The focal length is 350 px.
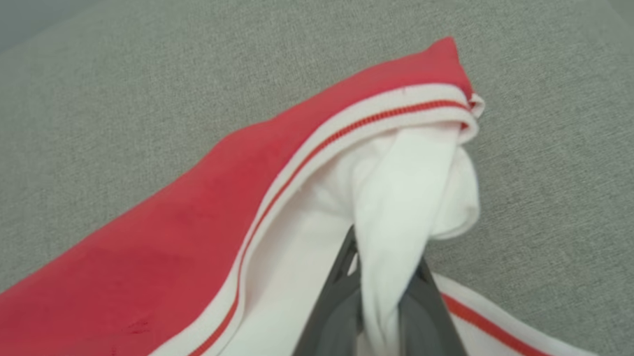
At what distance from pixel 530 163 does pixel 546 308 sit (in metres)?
0.074

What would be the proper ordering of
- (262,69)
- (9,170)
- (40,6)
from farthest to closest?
(40,6) > (9,170) > (262,69)

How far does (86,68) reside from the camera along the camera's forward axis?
0.943 ft

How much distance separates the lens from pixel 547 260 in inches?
5.87

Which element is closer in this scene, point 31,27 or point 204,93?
point 204,93

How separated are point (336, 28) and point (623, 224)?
0.202 meters

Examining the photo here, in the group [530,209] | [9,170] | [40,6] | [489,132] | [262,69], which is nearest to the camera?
[530,209]

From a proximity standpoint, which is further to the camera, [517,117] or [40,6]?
[40,6]

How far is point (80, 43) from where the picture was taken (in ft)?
1.006

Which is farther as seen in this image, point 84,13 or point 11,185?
point 84,13

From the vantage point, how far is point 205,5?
0.279 m

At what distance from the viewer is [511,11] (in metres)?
0.209

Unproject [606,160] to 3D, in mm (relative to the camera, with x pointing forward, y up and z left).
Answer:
(159, 10, -150)

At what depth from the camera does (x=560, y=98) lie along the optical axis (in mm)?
178

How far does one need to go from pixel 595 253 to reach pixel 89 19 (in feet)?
1.327

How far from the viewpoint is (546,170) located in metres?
0.165

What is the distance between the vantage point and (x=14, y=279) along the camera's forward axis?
0.225 metres

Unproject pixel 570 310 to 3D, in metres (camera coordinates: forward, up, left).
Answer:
(0.139, -0.061, -0.117)

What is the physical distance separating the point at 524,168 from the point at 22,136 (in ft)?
1.117

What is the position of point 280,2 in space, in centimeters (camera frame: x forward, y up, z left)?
(25.7, 12.5, 2.5)

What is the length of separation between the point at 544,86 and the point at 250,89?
178 millimetres

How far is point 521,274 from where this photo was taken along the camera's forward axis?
0.150 meters

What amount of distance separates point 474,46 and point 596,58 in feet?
0.233
